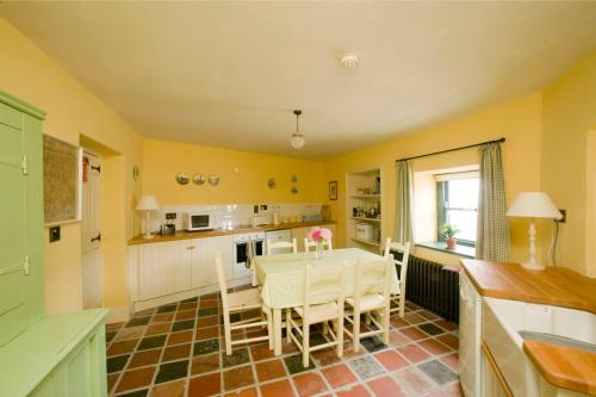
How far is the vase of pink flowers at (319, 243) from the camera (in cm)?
244.3
